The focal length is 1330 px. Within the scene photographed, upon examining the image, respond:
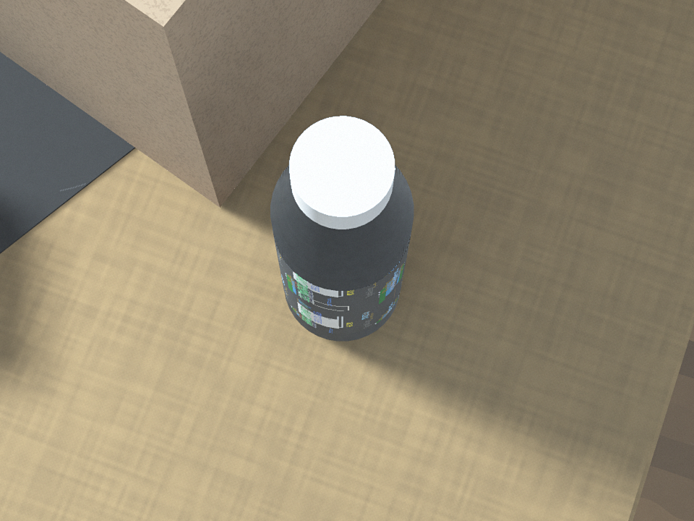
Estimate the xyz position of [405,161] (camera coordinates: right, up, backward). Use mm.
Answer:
(23, 40, -529)

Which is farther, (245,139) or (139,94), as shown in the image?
(245,139)

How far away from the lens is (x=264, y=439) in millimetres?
501

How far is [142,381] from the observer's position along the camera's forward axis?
506 mm

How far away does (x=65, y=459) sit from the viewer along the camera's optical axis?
49.9cm

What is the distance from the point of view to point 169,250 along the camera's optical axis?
519 mm

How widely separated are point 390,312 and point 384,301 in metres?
0.04

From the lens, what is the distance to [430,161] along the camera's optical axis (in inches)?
20.82

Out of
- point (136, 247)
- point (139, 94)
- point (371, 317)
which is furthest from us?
point (136, 247)

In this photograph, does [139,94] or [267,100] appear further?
[267,100]

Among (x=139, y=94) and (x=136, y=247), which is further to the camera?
(x=136, y=247)

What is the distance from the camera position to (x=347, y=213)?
37.2 centimetres

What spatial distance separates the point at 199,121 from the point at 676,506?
111.7cm

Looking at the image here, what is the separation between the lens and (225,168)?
0.49 metres

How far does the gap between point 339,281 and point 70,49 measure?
0.13 metres

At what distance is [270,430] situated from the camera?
50.2cm

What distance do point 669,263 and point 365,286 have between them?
151mm

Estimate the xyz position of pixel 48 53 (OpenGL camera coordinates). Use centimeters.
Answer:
(-10.9, 7.5, -48.3)

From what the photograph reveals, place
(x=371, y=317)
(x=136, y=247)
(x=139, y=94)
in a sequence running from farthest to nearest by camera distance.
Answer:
(x=136, y=247), (x=371, y=317), (x=139, y=94)

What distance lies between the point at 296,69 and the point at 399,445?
0.15 m

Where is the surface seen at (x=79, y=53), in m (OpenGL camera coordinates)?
(-0.091, 0.070, -0.450)

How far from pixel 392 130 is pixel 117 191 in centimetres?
11.2

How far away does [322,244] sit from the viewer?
0.40m
